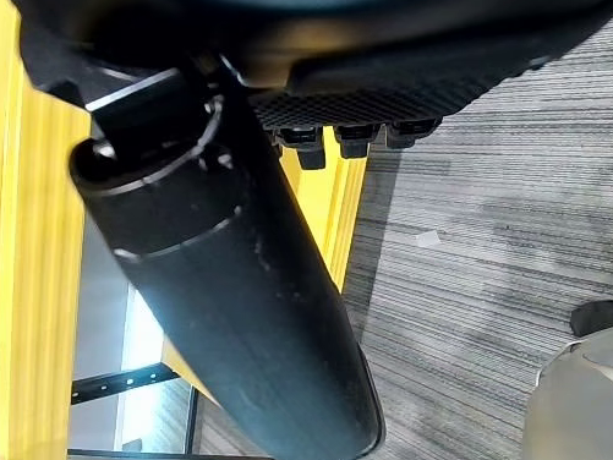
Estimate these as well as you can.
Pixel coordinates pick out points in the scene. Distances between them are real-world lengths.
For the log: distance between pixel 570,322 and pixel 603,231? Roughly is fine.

Just about 145 millimetres.

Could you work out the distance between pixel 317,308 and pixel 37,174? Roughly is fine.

Roughly 312 millimetres in a straight line.

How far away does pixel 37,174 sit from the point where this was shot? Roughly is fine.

It's roughly 293 millimetres from the lens.

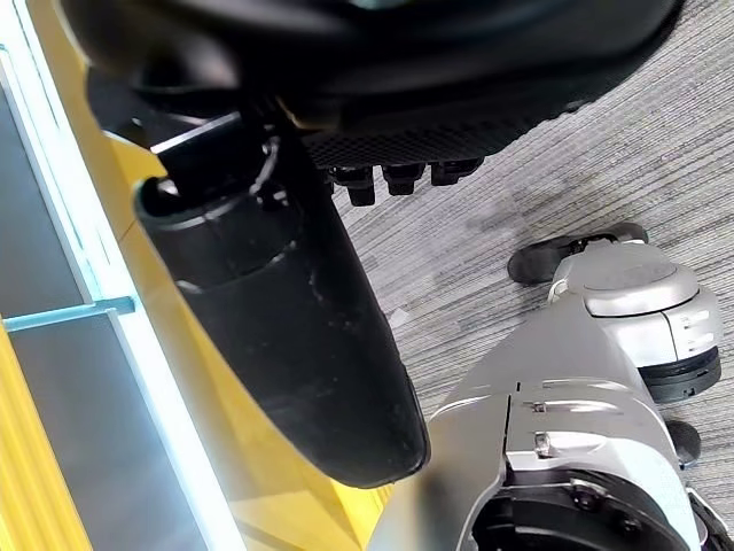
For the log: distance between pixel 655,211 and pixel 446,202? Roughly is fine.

Just about 316 millimetres.

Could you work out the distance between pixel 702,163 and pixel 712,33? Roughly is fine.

Roughly 174 millimetres in a straight line.

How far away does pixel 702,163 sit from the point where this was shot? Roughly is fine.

It's roughly 481 millimetres from the lens.

